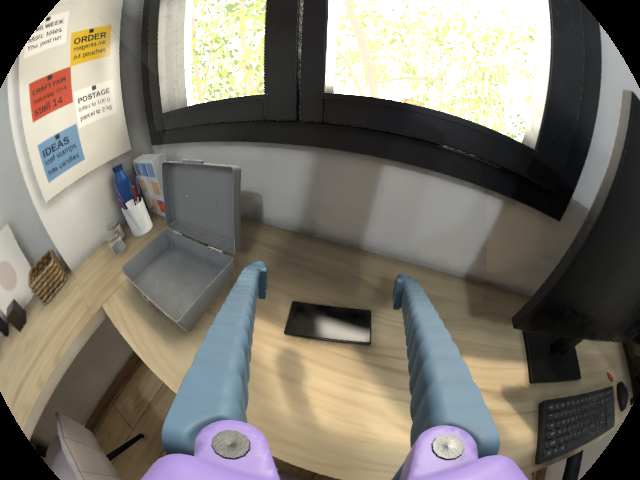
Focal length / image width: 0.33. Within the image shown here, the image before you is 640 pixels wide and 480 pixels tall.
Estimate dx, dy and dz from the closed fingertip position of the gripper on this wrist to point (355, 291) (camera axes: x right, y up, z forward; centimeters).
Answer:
(5.4, -3.7, 10.8)

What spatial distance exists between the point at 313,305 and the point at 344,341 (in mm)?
86

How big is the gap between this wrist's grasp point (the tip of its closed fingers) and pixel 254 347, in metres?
0.16

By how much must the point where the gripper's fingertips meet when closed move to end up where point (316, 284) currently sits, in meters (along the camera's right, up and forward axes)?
(-0.022, -0.025, 0.119)

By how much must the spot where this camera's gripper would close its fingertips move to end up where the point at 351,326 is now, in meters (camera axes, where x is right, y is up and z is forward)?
(0.037, -0.082, 0.038)

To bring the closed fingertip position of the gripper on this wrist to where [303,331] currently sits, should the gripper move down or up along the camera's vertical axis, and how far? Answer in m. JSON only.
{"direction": "down", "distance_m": 0.086}

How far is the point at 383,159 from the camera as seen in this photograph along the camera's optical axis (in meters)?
0.36

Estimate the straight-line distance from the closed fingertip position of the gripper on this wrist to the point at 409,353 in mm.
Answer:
178

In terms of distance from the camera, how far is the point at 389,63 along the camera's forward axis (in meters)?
3.48

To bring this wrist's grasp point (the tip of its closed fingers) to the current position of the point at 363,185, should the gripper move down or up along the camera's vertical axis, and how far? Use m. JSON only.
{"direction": "up", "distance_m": 0.171}

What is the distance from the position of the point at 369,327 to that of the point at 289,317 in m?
0.14

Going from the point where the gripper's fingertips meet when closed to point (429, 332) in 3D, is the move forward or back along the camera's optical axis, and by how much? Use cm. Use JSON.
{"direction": "back", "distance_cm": 18.7}

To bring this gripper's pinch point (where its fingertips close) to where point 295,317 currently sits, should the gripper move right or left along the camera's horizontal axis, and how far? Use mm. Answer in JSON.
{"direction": "left", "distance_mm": 57}

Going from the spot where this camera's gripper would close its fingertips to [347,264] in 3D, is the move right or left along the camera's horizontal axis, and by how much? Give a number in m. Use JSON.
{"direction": "right", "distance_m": 0.045}

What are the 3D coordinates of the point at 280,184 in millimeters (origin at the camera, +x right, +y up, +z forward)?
(-91, 128, 476)

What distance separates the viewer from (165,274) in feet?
1.31

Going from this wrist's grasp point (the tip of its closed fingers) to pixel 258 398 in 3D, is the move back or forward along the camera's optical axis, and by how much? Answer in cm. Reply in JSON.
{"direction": "back", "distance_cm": 5.7}

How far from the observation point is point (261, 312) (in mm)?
358

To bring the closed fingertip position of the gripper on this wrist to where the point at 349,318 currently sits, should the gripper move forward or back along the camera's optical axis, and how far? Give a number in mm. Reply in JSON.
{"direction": "forward", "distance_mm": 51}

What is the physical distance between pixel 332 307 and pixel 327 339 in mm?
63
